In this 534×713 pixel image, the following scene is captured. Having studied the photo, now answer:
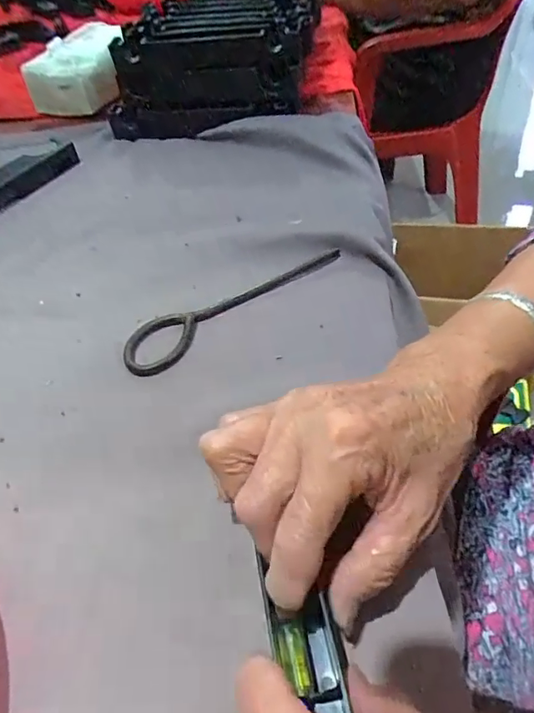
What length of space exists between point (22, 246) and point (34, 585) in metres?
0.304

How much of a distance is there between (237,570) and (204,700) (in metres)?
0.051

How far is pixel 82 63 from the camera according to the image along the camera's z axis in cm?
60.4

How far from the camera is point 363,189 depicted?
46.0 centimetres

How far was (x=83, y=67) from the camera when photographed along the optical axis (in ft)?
1.990

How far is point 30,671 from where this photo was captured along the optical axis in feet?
0.733

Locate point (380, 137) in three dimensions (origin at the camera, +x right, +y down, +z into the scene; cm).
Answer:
(21.9, -42.4, 99.7)

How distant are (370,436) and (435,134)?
98.0 centimetres

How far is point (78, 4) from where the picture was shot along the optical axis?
1026 mm

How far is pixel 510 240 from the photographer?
95.4 centimetres

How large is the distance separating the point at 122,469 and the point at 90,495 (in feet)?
0.068

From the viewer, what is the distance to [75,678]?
220 millimetres

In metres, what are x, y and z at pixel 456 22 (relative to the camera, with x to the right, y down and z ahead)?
(0.296, -0.522, 0.805)

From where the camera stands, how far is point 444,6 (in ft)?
2.569

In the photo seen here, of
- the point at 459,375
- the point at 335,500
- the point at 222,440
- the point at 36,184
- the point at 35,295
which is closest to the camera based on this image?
the point at 335,500

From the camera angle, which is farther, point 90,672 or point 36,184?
point 36,184

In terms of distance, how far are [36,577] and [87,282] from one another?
0.745 feet

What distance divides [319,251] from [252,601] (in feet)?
0.830

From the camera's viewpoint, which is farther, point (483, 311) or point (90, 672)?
point (483, 311)

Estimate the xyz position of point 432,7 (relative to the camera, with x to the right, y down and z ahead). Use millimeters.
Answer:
(252, -529, 783)

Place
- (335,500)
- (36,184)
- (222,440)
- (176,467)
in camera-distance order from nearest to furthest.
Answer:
(335,500)
(222,440)
(176,467)
(36,184)

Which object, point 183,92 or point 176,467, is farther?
point 183,92

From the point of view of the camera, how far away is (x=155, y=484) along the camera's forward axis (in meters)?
0.272
